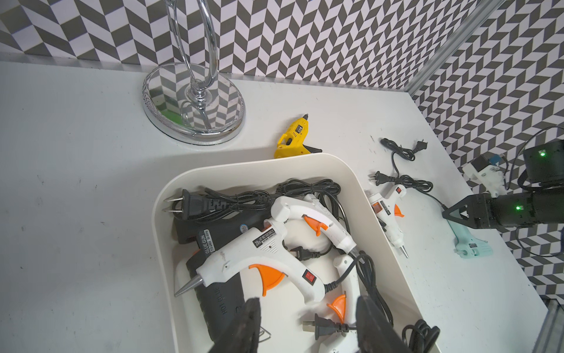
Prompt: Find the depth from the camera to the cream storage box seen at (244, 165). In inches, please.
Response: 9.5 inches

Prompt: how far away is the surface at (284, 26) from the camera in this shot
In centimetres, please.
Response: 39.4 centimetres

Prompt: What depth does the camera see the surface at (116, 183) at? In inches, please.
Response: 9.8 inches

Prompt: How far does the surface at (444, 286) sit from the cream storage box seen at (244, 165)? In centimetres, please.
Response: 44.4 centimetres

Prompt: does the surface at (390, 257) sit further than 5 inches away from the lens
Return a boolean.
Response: true

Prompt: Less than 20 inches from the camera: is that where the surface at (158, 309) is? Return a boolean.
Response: true

